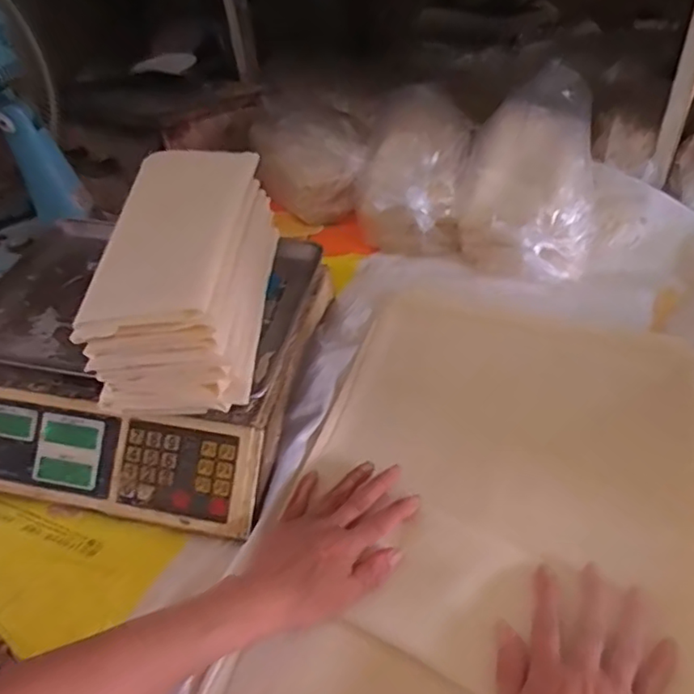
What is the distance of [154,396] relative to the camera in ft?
1.58

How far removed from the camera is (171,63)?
4.395 ft

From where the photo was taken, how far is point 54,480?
1.795ft

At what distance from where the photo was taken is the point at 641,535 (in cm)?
46.6

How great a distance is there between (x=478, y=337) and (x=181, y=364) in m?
0.33

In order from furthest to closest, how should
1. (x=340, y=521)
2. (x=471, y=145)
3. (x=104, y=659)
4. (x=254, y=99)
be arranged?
(x=254, y=99), (x=471, y=145), (x=340, y=521), (x=104, y=659)

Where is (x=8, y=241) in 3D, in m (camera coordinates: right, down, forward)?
(-0.526, -0.164, 0.926)

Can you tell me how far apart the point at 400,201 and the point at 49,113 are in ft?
1.87

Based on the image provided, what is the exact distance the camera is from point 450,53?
1345 millimetres

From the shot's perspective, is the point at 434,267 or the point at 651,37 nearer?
the point at 434,267

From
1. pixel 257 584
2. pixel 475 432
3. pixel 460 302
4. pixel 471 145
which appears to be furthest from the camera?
pixel 471 145

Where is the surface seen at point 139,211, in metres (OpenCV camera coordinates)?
(-0.187, -0.122, 0.537)

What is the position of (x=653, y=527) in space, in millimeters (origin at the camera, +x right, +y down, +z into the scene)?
(241, 142, 469)

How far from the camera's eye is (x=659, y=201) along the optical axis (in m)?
0.79

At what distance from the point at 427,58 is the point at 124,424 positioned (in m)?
1.10

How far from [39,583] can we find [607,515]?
472mm

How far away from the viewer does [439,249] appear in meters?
0.76

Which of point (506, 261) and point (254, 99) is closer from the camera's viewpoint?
point (506, 261)

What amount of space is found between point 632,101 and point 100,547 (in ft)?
2.77

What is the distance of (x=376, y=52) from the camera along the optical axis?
1228 mm

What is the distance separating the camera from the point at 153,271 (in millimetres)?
465

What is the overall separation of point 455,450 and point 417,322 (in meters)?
0.18

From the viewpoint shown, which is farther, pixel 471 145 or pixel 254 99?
pixel 254 99
